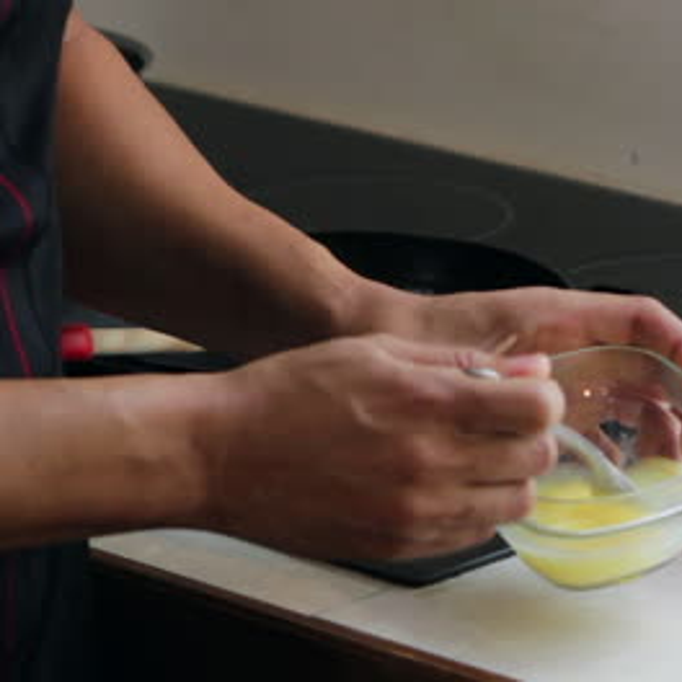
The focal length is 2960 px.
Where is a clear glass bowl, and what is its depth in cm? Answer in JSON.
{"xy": [647, 453], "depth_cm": 133.0}
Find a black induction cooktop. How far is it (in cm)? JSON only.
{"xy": [641, 257], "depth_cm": 178.6}
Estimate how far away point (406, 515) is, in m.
1.153
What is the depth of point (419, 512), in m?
1.155
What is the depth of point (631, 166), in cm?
192.1
